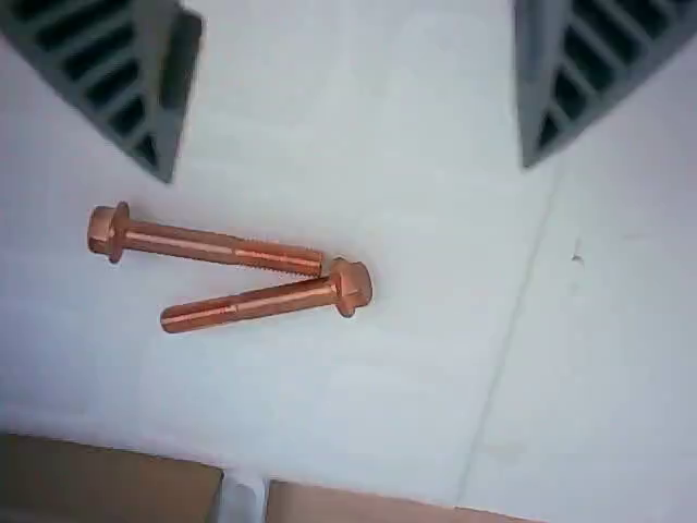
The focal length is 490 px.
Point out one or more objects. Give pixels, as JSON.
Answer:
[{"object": "bolts", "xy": [261, 301]}]

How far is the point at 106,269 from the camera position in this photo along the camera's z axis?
5.84 inches
